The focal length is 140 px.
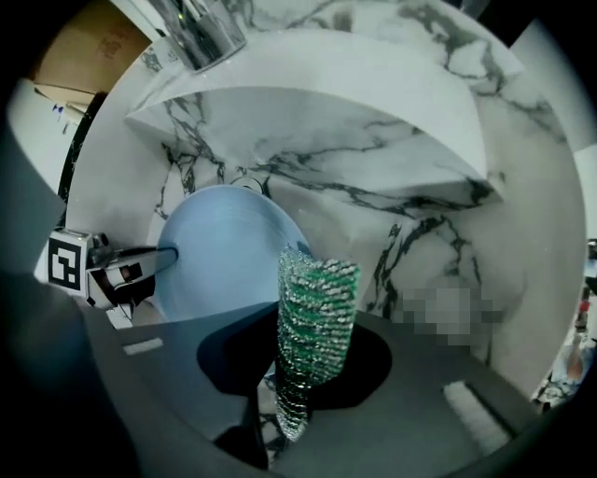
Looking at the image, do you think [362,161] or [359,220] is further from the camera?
[359,220]

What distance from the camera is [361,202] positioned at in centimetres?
13.8

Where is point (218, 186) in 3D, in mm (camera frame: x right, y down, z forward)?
(-94, -55, 147)

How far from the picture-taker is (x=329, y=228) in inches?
6.57

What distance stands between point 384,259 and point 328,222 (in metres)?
0.079

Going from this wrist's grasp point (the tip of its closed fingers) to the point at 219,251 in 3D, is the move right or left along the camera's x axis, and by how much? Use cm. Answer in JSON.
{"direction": "left", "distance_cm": 10.1}

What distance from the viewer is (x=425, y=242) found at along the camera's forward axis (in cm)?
8.9

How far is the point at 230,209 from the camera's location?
170 mm

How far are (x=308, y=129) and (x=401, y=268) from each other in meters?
0.131

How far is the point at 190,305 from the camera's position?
175 mm

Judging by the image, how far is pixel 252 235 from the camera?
0.555 feet

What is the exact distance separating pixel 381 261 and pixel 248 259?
6.35 inches

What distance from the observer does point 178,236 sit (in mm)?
176

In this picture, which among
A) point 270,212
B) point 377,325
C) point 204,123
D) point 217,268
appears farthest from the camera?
point 217,268

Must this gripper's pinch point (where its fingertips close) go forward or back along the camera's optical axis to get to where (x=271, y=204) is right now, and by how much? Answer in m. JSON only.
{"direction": "forward", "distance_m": 0.033}

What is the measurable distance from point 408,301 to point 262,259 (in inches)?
6.01

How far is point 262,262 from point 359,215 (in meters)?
0.132

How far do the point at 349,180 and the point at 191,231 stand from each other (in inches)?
8.45

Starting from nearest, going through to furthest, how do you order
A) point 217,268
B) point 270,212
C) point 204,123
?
point 204,123 < point 270,212 < point 217,268

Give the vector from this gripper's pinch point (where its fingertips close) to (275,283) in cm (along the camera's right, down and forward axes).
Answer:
(-2.2, 0.8, 5.7)

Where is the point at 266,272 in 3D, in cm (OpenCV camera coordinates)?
(-4.0, 4.7, 16.6)

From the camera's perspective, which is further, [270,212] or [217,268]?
[217,268]

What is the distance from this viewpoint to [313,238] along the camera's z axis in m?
0.168

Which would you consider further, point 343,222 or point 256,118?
point 343,222

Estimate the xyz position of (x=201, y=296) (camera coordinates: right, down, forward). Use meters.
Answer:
(-0.147, 0.095, 0.176)

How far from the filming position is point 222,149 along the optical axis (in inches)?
5.46

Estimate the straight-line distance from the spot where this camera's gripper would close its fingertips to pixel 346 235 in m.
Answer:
0.099
